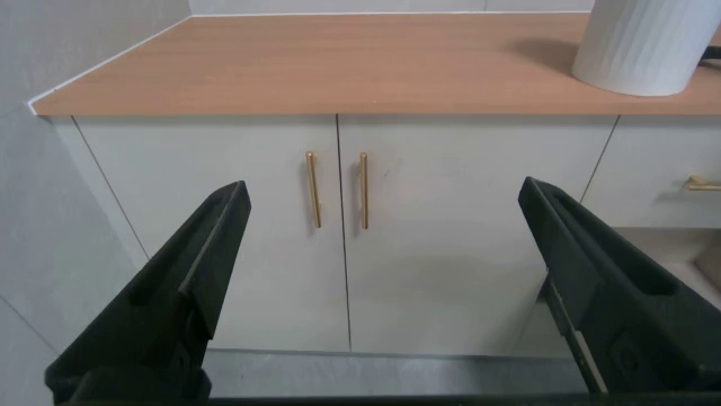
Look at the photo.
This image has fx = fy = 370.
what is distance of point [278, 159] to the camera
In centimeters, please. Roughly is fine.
56 centimeters.
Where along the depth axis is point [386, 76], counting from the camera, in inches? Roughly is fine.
23 inches.
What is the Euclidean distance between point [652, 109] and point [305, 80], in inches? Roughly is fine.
19 inches.
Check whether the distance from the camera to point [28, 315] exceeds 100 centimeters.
No.
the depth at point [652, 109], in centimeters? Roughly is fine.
49 centimeters.
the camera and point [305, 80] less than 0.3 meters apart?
No.
